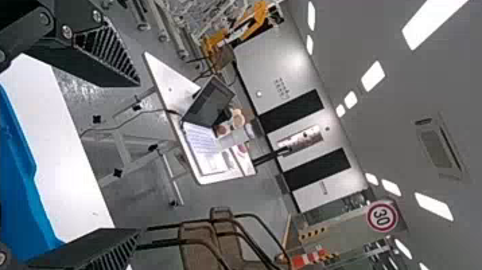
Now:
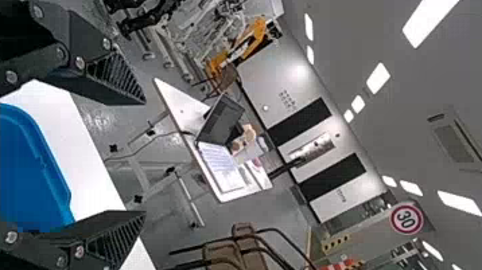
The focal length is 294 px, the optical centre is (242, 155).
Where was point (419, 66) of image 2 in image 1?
[413, 69]
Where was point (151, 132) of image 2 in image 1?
[137, 107]
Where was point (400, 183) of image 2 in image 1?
[382, 181]
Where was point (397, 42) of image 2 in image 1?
[396, 42]
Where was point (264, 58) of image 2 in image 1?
[263, 43]
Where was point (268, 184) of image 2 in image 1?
[251, 171]
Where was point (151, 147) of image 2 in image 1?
[136, 121]
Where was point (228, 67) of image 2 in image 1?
[225, 48]
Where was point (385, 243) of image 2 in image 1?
[360, 238]
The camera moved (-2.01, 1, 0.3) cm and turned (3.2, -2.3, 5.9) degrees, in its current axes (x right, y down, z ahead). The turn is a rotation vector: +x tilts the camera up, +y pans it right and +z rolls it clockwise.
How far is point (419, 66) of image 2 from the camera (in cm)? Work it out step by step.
Same point in image 1: (413, 69)
Lens distortion: small
With the camera's turn undone = (413, 69) rotated by (-3.2, 2.3, -5.9) degrees = (417, 67)
Parallax in x = 417 - 419 = -2 px, too small to triangulate
Estimated depth ~ 360.5 cm
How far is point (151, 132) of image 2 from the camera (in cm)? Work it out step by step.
Same point in image 1: (137, 107)
Lens distortion: small
With the camera's turn undone = (137, 107) rotated by (-3.2, 2.3, -5.9) degrees = (147, 134)
Parallax in x = 147 - 151 = -4 px, too small to triangulate
Estimated depth ~ 132.3 cm
